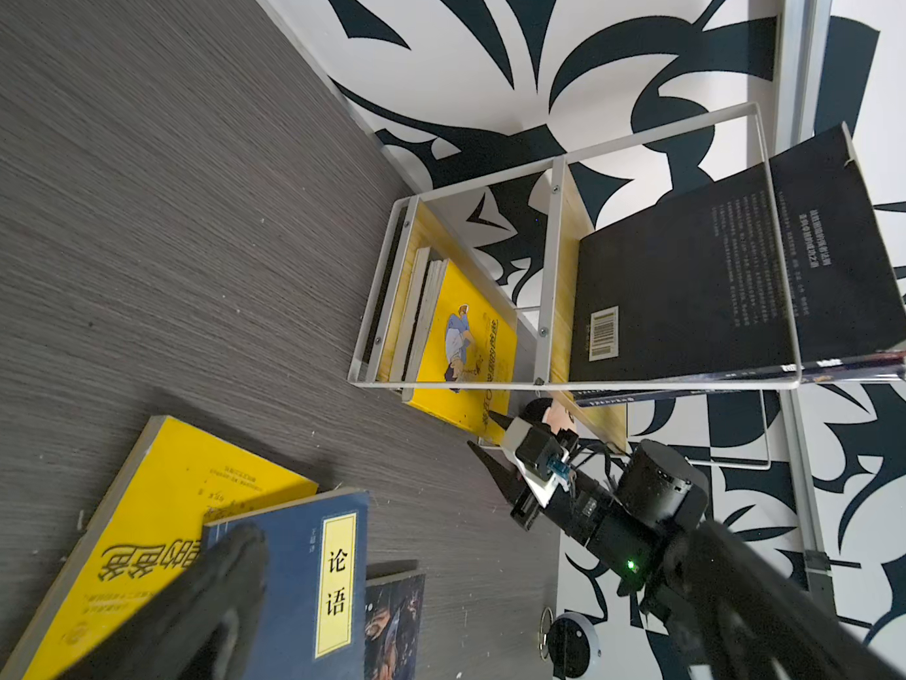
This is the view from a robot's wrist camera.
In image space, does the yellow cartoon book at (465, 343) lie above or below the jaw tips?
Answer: Above
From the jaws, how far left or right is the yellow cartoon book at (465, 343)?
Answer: Left 0.004 m
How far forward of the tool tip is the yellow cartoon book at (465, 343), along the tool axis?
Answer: 0.366 m
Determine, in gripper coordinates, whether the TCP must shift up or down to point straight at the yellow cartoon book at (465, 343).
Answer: Down
